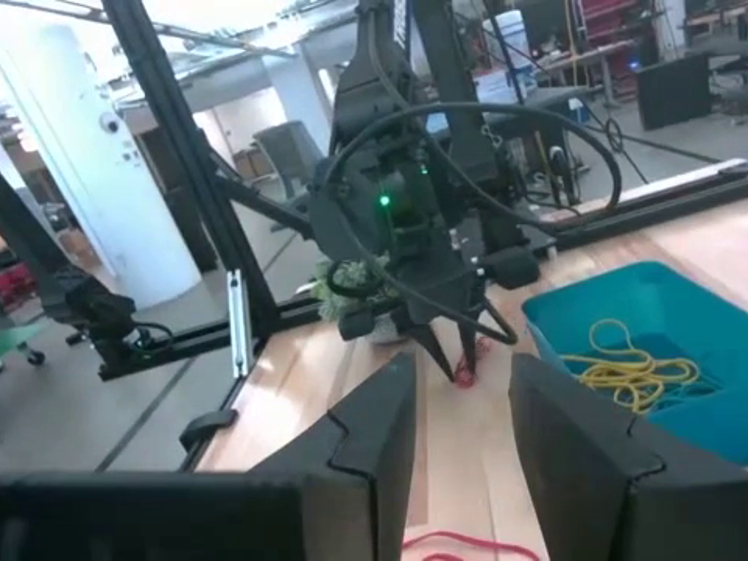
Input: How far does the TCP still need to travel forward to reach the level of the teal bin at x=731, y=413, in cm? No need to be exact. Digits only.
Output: 14
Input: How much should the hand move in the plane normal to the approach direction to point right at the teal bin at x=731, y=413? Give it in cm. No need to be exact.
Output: 16 to the right and 11 down
